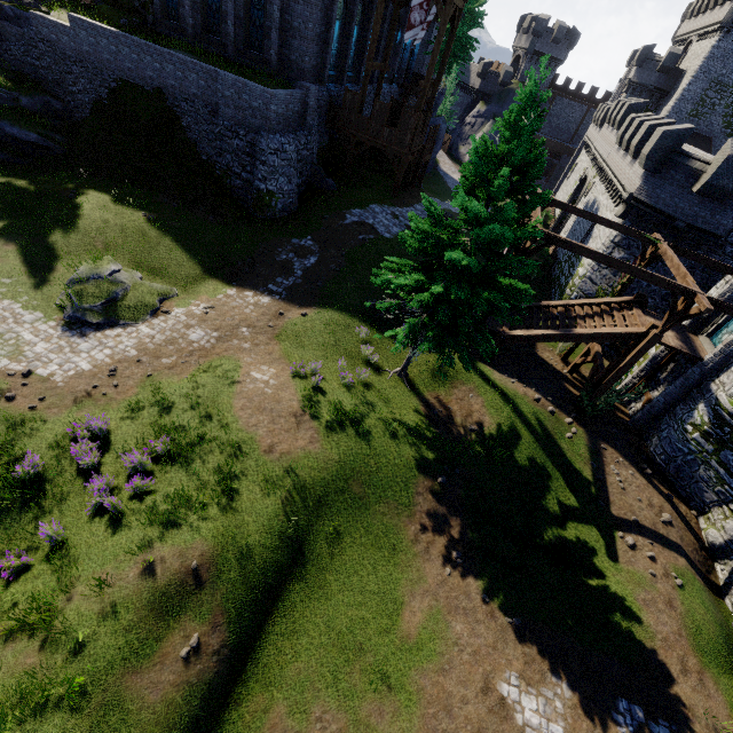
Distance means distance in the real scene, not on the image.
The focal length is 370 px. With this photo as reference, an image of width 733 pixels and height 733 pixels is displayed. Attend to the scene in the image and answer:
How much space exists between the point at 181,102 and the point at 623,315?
26561mm

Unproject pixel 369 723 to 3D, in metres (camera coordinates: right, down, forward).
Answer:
(0.07, 8.45, 8.68)

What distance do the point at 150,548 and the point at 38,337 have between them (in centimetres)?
1068

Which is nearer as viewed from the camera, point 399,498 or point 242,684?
point 242,684

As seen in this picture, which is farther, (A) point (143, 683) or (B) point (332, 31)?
(B) point (332, 31)

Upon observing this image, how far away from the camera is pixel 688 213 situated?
1869 cm

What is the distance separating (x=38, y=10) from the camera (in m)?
23.1

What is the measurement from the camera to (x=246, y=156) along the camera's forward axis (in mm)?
21281

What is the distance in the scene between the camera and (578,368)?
20.9 meters

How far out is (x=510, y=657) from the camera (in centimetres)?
1010

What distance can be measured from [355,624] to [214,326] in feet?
42.4

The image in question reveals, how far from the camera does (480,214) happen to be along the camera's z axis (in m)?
9.93

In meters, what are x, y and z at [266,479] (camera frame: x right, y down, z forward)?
(-3.11, 3.50, 11.37)

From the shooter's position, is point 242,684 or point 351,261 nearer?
point 242,684

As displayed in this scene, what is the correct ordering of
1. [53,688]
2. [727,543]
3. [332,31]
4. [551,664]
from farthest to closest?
[332,31] → [727,543] → [551,664] → [53,688]

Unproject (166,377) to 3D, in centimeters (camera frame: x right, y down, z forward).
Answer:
(-774, 42, 1420)

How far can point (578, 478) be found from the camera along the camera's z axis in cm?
1482

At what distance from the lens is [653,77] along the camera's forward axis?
43.2 m

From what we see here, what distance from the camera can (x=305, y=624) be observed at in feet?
32.0

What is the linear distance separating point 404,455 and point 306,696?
23.4 feet

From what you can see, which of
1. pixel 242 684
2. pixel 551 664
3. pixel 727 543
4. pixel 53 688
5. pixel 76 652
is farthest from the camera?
pixel 727 543

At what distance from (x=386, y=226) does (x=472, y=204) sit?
46.9 feet

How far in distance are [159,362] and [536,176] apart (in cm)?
1478
